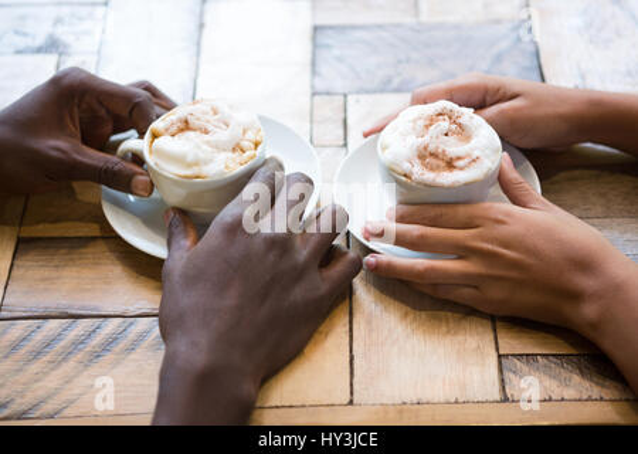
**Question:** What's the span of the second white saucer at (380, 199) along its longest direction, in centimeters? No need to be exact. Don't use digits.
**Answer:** sixteen centimetres

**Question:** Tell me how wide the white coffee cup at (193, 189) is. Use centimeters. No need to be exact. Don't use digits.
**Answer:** nine centimetres

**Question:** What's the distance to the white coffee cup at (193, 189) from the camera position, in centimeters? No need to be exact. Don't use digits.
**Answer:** sixty-one centimetres

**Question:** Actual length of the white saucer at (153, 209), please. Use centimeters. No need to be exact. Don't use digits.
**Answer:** sixteen centimetres

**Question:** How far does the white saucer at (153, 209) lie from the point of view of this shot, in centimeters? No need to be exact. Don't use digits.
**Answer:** sixty-six centimetres

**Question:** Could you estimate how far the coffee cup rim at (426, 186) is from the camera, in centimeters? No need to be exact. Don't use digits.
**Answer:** fifty-nine centimetres

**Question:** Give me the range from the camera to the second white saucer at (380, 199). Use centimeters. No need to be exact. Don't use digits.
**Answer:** sixty-six centimetres

